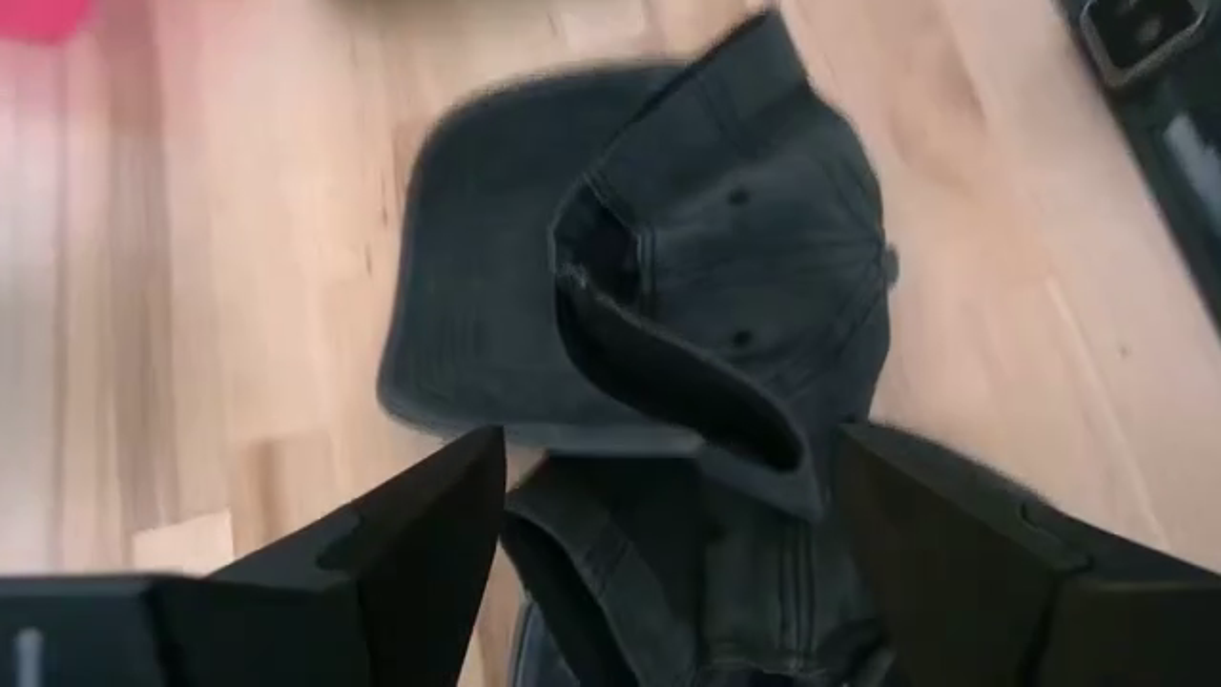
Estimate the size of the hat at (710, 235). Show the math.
Physical size ~ 20.5 cm
Opposite edges: (406, 209), (885, 250)
Size in pixels = sqrt((885 - 406)**2 + (250 - 209)**2) = 481 px
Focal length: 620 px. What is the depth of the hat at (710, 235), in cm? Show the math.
Distance from the camera = focal length * physical size / size in pixels = 620 * 20.5 / 481 = 26.4 cm
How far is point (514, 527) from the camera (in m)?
0.209
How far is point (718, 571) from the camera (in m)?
0.225
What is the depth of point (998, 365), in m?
0.266
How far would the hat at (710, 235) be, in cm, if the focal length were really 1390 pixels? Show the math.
Distance from the camera = focal length * physical size / size in pixels = 1390 * 20.5 / 481 = 59.2 cm
